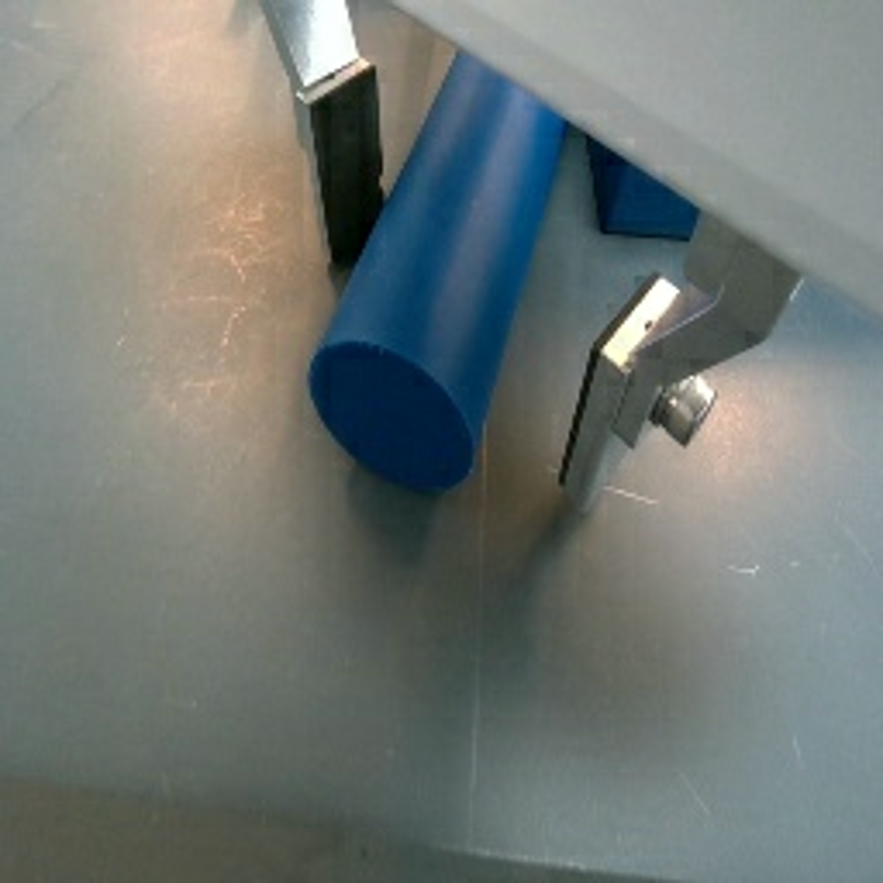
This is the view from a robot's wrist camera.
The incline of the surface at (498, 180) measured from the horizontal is 24°.
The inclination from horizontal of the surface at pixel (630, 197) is 88°.
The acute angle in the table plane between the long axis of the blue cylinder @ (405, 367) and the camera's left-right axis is 70°.
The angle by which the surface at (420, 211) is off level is 12°.
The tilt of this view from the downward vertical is 33°.
